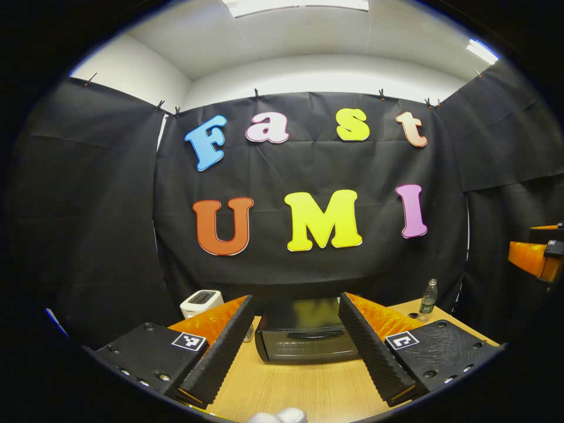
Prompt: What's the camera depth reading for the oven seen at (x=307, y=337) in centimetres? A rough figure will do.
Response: About 35 cm

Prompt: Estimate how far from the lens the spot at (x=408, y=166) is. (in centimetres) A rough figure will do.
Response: About 81 cm

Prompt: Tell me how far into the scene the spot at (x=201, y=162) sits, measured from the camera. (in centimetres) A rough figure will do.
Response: About 93 cm

